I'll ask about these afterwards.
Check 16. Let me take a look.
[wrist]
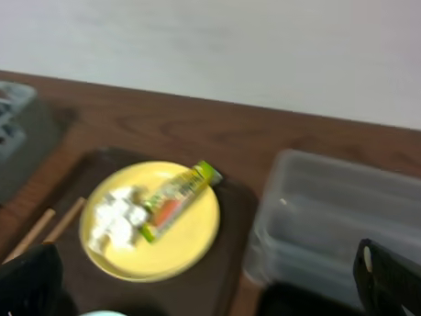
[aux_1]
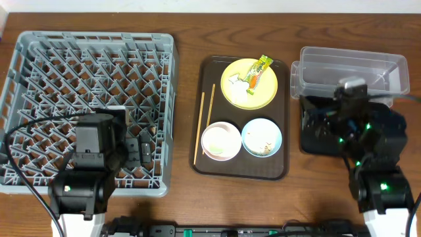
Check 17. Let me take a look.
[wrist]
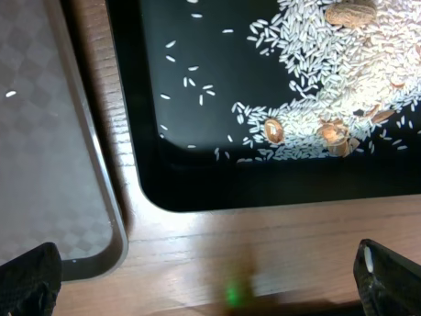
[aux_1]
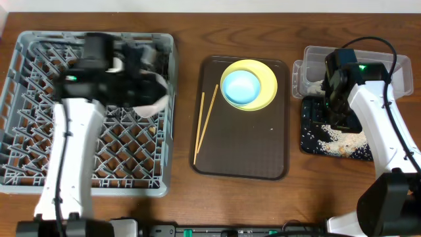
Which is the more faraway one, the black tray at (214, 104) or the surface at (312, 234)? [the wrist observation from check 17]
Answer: The surface at (312, 234)
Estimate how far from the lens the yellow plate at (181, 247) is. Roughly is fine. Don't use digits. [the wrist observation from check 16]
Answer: Three hundred eighty-three millimetres
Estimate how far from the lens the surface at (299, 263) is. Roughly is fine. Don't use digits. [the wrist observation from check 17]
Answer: Two hundred ninety-two millimetres
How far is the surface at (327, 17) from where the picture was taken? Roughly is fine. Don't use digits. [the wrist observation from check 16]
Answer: Four hundred thirty-seven millimetres
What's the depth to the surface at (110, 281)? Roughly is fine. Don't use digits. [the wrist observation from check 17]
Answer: Two hundred eighty-six millimetres
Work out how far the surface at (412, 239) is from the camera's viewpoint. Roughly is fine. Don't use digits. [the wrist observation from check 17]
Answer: Two hundred eighty-seven millimetres
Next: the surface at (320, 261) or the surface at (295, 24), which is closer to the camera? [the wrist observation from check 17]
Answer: The surface at (295, 24)
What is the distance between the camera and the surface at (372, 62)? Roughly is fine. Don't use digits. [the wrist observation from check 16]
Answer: Four hundred sixty-four millimetres
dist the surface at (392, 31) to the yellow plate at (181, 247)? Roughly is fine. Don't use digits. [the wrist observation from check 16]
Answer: Four hundred nineteen millimetres
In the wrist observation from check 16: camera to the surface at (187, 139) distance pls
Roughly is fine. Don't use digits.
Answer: Five hundred thirty millimetres
